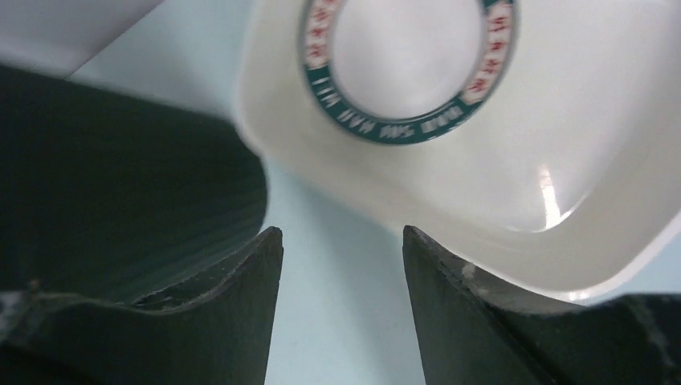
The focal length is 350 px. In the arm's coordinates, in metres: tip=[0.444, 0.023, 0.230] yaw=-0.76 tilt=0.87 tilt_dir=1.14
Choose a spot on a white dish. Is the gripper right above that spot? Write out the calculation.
White dish: pixel (542, 190)
Spot straight below the gripper: (417, 196)
Offset right in the picture ≈ 0.112 m
Offset up in the picture ≈ 0.010 m
Picture right, in the arm's axes = (cos(yaw), sin(yaw)) = (cos(-0.76), sin(-0.76)) = (0.725, -0.689)
Picture up, in the arm's axes = (-sin(yaw), cos(yaw)) = (0.689, 0.725)
Move = offset right × picture right + offset up × picture up = 0.112 × (0.725, -0.689) + 0.010 × (0.689, 0.725) = (0.088, -0.070) m
Target = tip + move = (0.444, 0.023) + (0.088, -0.070) = (0.532, -0.047) m
Distance to move = √(0.088² + (-0.070)²) = 0.112 m
Lined up (within 0.02 m)? 0.112 ≥ 0.02, so no
